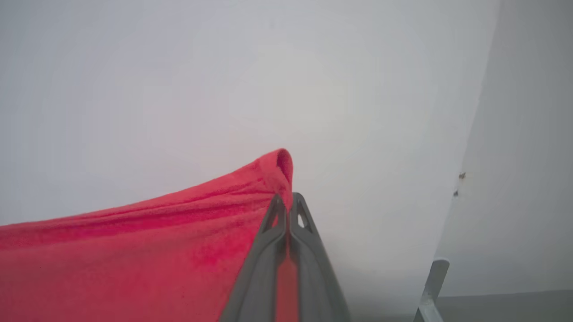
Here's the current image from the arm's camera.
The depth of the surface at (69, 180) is 26.7 cm.
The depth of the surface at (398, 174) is 26.5 cm.
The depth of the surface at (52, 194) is 27.7 cm.
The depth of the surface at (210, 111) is 25.5 cm.
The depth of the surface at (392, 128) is 23.7 cm.
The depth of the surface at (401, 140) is 24.4 cm.
